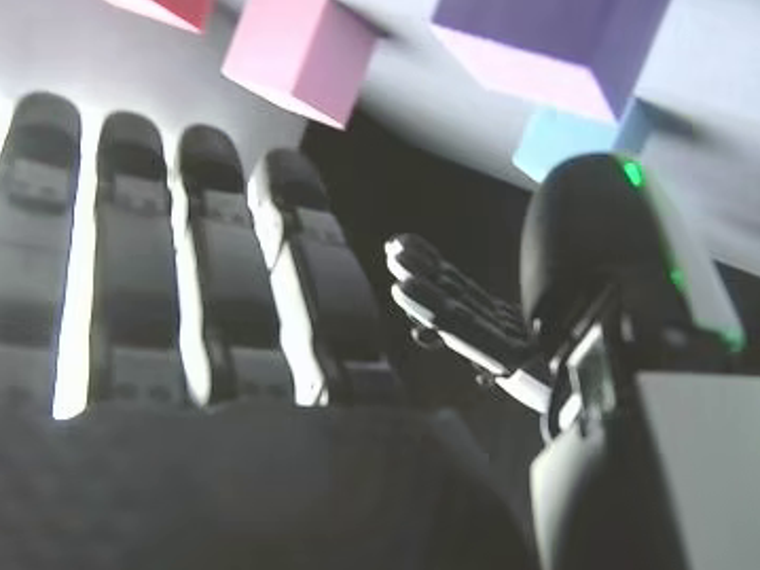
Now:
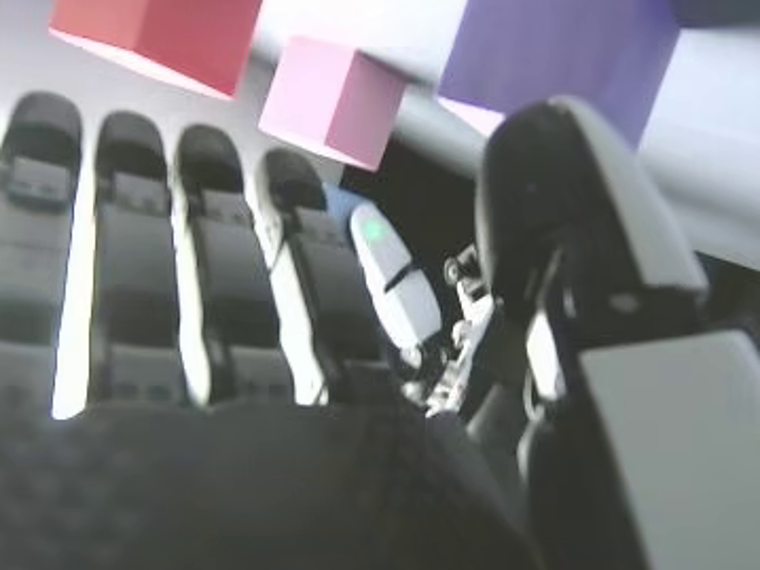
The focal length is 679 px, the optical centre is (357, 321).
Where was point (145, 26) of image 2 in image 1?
out of view
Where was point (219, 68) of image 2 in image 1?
out of view
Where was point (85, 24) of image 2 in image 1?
out of view
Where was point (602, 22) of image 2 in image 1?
out of view
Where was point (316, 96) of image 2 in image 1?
[285, 42]
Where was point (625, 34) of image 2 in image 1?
out of view
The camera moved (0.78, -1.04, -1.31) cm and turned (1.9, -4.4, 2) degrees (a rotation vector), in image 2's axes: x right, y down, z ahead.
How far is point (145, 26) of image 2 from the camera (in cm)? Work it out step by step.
Match in image 1: out of view, so can't triangulate
Depth by eye: about 24.7 cm
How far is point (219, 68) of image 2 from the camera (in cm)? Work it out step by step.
Match in image 1: out of view, so can't triangulate
Depth by eye: about 28.3 cm
